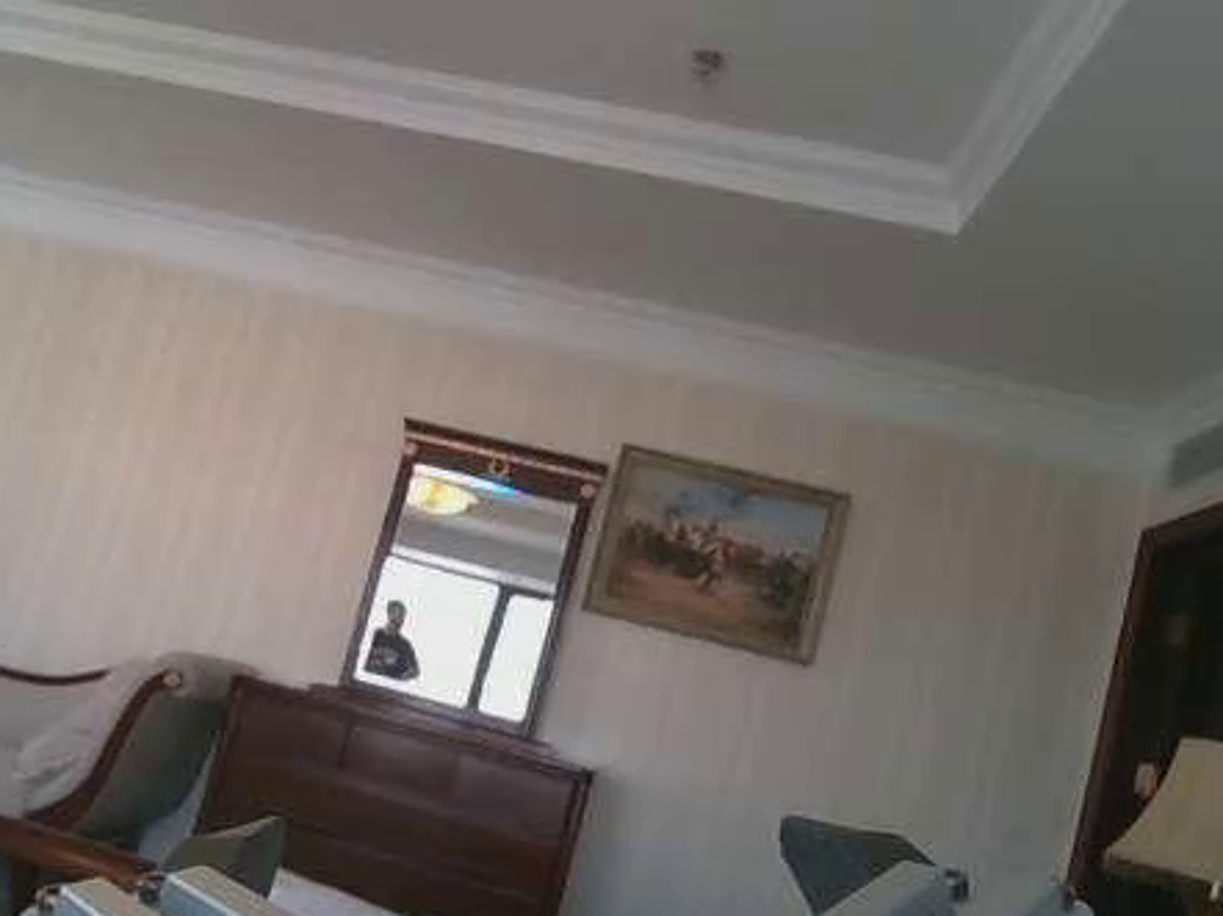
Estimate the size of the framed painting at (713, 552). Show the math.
Actual size ≈ 79.3 cm
Edges: (603, 527), (830, 580)
Size in the image = √((830 − 603)² + (580 − 527)²) = 233 px
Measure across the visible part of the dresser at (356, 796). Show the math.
Actual size ≈ 114.6 cm
Edges: (215, 757), (572, 857)
Size in the image = √((572 − 215)² + (857 − 757)²) = 371 px
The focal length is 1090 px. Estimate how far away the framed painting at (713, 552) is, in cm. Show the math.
Depth = focal length × actual size / size in the image = 1090 × 79.3 / 233 = 371.0 cm
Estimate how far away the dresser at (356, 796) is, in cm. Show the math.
Depth = focal length × actual size / size in the image = 1090 × 114.6 / 371 = 336.7 cm
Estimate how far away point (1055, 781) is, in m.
3.561
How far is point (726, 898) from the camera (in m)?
3.639
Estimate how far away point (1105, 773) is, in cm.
341.7
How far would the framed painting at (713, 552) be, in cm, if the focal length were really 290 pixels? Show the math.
Depth = focal length × actual size / size in the image = 290 × 79.3 / 233 = 98.7 cm
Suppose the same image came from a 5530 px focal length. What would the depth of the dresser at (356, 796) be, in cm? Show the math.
Depth = focal length × actual size / size in the image = 5530 × 114.6 / 371 = 1708.2 cm
